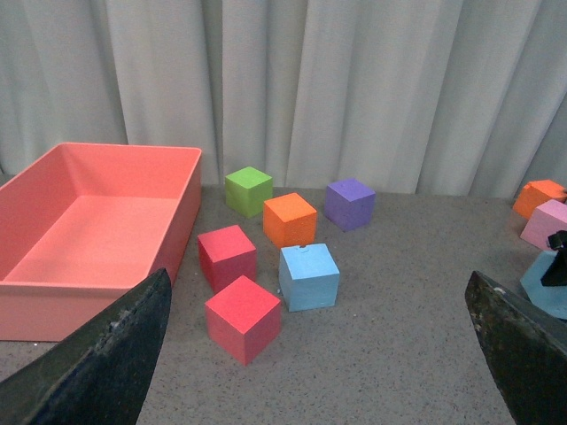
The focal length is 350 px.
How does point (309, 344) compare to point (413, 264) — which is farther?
point (413, 264)

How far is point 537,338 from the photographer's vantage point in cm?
7.4

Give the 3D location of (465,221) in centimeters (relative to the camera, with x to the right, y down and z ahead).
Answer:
(34.3, 0.8, 66.1)

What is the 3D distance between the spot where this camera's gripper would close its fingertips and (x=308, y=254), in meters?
0.360

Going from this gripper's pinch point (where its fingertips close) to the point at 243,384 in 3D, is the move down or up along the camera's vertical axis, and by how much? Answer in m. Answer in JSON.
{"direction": "down", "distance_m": 0.155}

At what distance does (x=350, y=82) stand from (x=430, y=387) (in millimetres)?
485

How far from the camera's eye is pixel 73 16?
21.72 inches

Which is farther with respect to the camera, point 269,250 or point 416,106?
point 416,106

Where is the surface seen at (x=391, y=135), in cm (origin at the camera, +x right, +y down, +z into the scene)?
(20.1, -15.4, 65.5)

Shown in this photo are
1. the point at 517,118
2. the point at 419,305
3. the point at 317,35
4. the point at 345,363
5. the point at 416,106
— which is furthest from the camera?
the point at 517,118

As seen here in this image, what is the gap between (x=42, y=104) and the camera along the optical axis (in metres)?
0.642

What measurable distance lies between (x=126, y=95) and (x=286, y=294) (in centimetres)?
45.6

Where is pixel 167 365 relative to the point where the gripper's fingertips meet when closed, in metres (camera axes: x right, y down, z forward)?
(-0.135, 0.141, 0.278)

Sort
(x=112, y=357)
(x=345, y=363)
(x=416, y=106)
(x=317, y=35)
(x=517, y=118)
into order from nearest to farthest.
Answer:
(x=112, y=357) → (x=345, y=363) → (x=317, y=35) → (x=416, y=106) → (x=517, y=118)

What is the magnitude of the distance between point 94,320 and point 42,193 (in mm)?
583

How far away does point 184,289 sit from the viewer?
477 millimetres

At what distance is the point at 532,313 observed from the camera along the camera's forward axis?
0.078m

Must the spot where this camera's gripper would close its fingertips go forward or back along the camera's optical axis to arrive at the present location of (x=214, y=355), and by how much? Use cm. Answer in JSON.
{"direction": "forward", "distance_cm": 29.2}

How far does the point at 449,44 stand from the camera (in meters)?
0.574

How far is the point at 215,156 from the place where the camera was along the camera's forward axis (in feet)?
2.255

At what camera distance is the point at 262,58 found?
0.578 m

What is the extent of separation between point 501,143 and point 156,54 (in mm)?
664

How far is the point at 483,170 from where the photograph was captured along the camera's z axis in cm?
72.2

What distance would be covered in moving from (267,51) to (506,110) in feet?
1.481

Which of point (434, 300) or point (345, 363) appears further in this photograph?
point (434, 300)

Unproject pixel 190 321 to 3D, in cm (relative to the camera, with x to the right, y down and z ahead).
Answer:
(-11.4, 12.7, 43.1)
